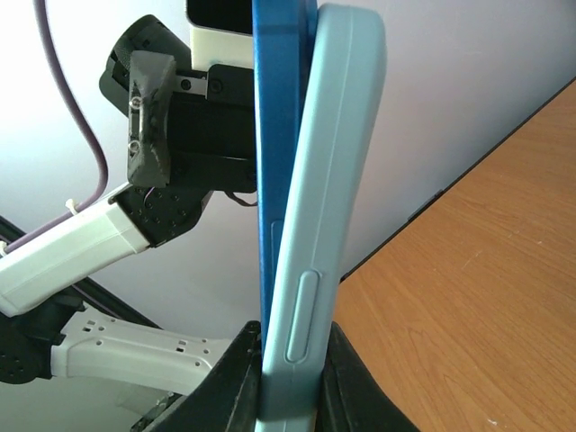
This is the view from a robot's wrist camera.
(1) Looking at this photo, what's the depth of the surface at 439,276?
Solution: 19.4 inches
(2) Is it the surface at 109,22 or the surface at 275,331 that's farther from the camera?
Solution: the surface at 109,22
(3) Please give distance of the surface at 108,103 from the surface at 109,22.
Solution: 4.6 inches
